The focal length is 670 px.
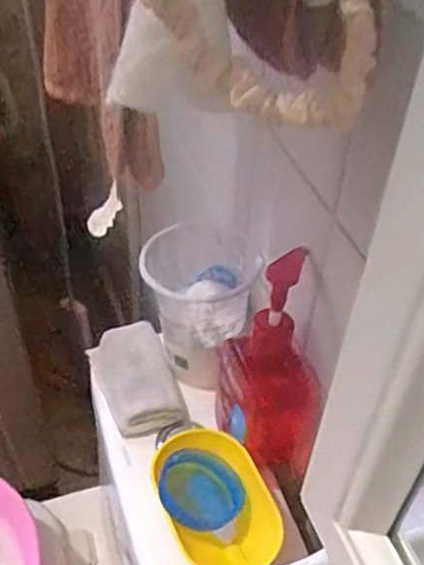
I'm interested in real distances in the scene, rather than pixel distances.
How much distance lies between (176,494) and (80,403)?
885 millimetres

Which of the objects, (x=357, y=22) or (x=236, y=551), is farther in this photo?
(x=236, y=551)

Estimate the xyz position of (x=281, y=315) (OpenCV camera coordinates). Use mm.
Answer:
(59, 29, 564)

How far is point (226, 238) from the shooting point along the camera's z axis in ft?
2.45

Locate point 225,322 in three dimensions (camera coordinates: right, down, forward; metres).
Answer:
(0.014, 0.041, 0.679)

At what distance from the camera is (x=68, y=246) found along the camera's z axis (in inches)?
49.34

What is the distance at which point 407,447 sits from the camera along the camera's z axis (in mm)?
200

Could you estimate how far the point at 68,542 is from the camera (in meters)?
0.92

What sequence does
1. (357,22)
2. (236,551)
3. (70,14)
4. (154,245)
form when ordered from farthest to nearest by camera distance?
(154,245)
(236,551)
(70,14)
(357,22)

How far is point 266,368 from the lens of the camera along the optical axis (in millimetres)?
604

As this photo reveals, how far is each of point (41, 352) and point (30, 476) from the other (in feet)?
1.00

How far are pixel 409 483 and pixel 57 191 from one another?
3.473ft

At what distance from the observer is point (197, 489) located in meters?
0.60

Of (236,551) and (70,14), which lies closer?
(70,14)

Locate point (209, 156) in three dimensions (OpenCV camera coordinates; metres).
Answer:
(-0.003, -0.122, 0.698)

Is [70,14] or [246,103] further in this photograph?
[70,14]

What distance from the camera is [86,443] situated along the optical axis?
1471 millimetres

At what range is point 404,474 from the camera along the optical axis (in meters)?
0.21

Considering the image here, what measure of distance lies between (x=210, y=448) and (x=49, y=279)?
75.8 centimetres

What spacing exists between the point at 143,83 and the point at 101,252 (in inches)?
41.79

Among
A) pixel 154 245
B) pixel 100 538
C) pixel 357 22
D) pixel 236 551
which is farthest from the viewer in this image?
pixel 100 538

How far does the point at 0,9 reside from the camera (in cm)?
97.3
